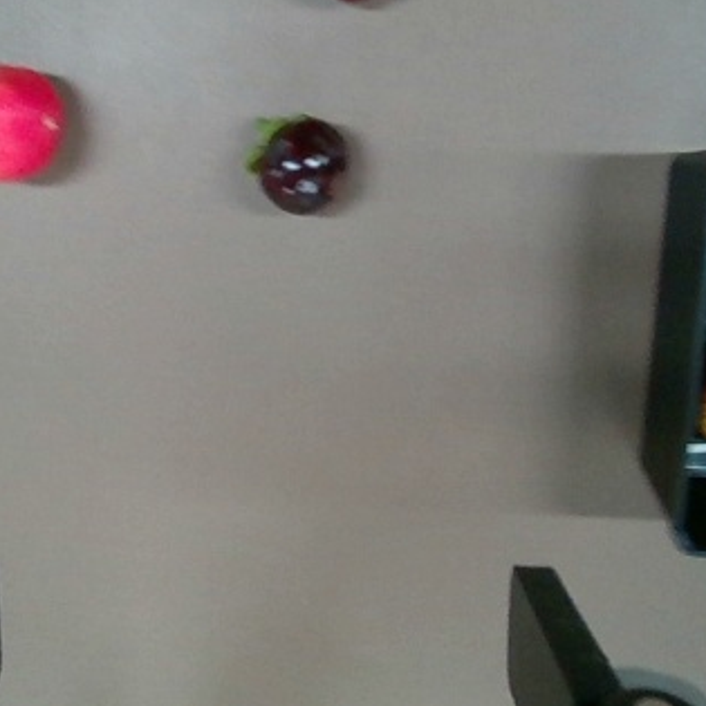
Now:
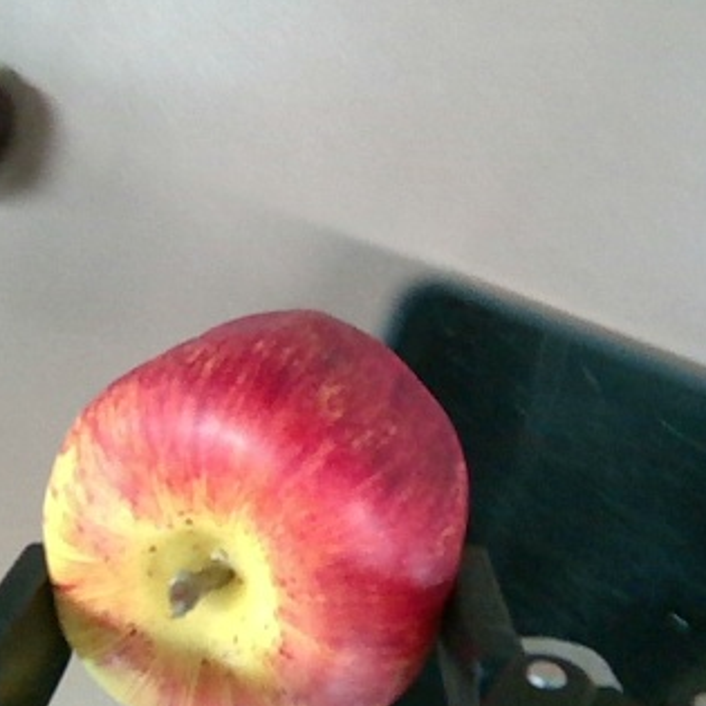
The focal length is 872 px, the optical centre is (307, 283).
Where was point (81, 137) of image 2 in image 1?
[388, 150]
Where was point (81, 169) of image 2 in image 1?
[394, 172]
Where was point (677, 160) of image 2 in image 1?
out of view
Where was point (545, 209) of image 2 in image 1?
out of view
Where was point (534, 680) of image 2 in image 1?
on the gripper
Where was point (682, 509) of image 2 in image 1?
out of view
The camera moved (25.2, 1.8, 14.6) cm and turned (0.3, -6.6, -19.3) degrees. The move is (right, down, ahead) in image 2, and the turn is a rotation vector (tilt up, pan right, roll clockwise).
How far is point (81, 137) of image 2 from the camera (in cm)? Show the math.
In image 1: (388, 150)
Lens distortion: small
With the camera's turn undone = (388, 150) rotated by (-0.3, 6.6, 19.3) degrees = (529, 204)
Shift in x = 529 - 81 = 448 px
Pixels from centre = 529 - 307 = 222 px
Depth = (focal length * move right - pixels from centre * move ahead) / shift = (872 * 25.2 - 222 * 14.6) / 448 = (21974.4 - 3241.2) / 448 = 18733.2 / 448 = 41.8 cm
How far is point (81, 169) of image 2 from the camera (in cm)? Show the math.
In image 1: (394, 172)
Lens distortion: small
With the camera's turn undone = (394, 172) rotated by (-0.3, 6.6, 19.3) degrees = (527, 227)
Shift in x = 527 - 81 = 446 px
Pixels from centre = 527 - 307 = 220 px
Depth = (focal length * move right - pixels from centre * move ahead) / shift = (872 * 25.2 - 220 * 14.6) / 446 = (21974.4 - 3212) / 446 = 18762.4 / 446 = 42.1 cm
